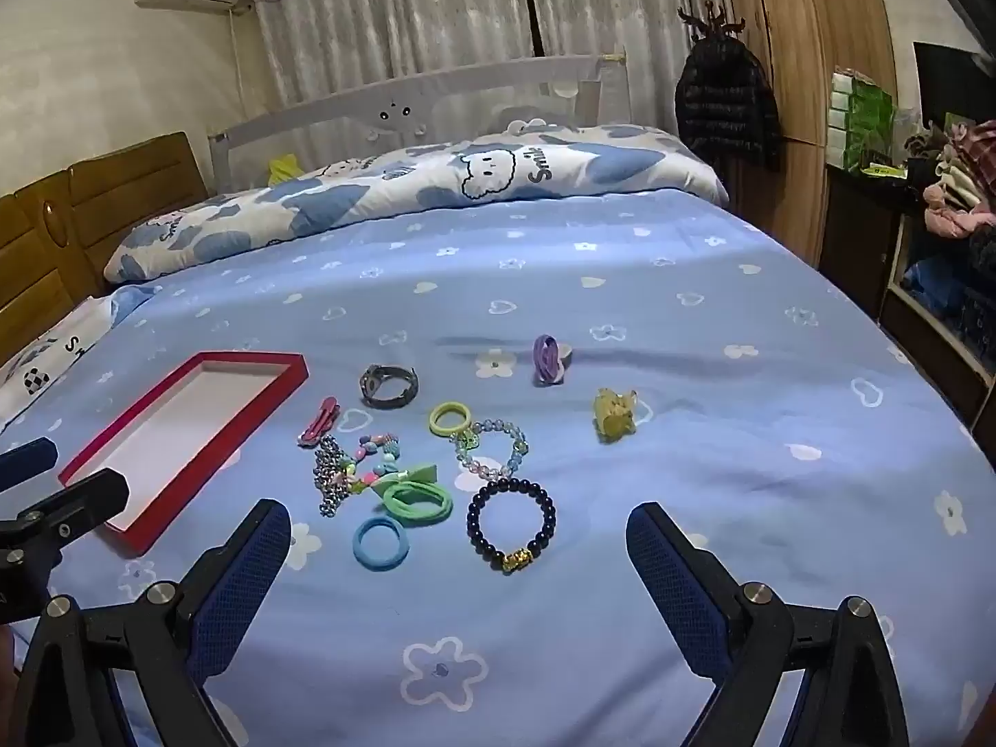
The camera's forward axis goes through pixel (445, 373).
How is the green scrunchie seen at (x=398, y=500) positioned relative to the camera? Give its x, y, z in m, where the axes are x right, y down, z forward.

-0.038, 0.078, 0.273

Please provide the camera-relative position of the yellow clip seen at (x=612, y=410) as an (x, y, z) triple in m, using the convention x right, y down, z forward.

0.119, 0.021, 0.304

